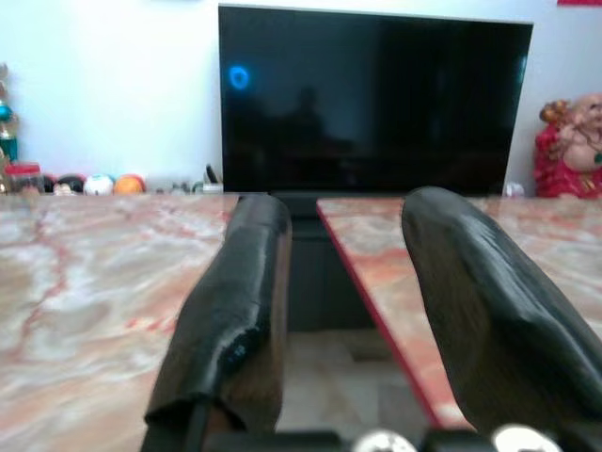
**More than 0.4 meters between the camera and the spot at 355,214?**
yep

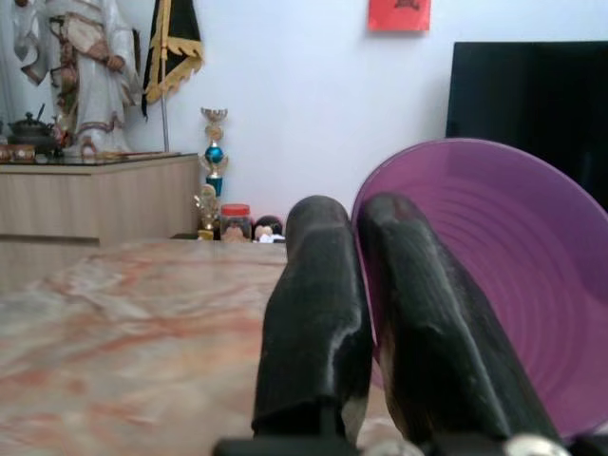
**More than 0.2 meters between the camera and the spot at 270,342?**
nope

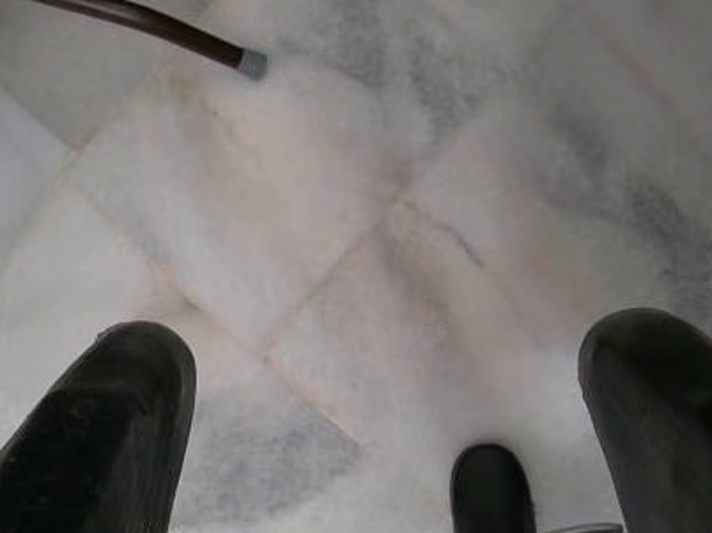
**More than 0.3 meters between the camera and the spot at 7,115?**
yep

